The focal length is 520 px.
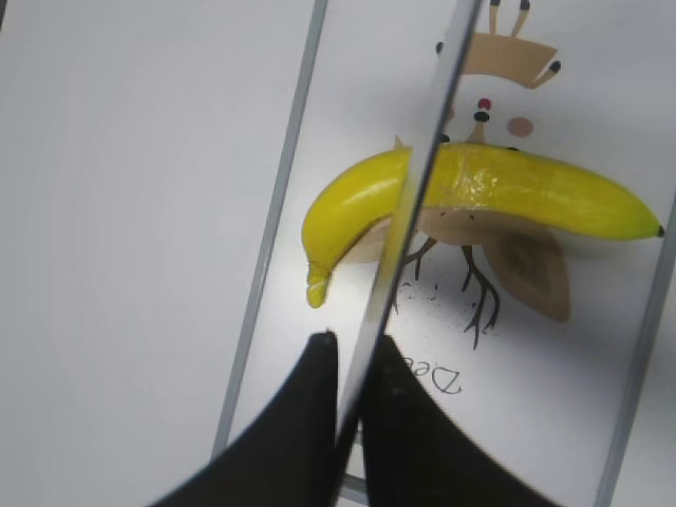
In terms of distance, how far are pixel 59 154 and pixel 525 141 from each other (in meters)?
0.289

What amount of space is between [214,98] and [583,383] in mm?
267

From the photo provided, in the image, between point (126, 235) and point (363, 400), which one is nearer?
point (363, 400)

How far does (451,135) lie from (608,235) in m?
0.095

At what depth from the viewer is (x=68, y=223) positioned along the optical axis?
34.2 cm

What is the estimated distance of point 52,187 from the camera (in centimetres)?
34.3

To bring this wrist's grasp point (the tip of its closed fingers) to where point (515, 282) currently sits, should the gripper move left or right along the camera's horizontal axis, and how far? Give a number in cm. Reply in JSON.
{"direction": "right", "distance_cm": 9.4}

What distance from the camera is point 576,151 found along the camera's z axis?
27.8cm

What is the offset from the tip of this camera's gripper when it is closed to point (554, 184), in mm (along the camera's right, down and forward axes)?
(101, -59, 132)

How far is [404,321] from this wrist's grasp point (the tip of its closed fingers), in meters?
0.182

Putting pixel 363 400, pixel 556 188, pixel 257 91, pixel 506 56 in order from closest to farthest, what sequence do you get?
1. pixel 363 400
2. pixel 556 188
3. pixel 506 56
4. pixel 257 91

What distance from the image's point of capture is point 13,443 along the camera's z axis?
36.0 centimetres

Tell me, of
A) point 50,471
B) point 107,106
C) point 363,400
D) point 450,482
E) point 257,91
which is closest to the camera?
point 450,482

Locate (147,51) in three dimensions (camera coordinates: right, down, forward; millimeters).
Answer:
(-120, -116, 325)

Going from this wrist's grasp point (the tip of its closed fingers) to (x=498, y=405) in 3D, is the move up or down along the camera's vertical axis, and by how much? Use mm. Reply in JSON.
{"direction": "down", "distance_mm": 61}

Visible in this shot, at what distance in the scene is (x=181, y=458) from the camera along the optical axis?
0.336 metres

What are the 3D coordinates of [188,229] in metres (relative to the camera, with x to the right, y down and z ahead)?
(-0.095, -0.005, 0.326)

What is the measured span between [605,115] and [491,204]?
0.081 metres

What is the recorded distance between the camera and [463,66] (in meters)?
0.285

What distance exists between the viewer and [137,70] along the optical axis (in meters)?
0.327

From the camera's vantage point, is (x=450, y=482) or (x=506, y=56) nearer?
(x=450, y=482)

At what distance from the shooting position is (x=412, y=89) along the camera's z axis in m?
0.292

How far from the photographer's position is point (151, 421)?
33.8cm

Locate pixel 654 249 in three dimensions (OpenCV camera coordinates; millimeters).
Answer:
(164, 6, 273)

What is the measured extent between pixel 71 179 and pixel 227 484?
32.7 cm

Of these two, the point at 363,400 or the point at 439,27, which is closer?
the point at 363,400

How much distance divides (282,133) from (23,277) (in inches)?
7.99
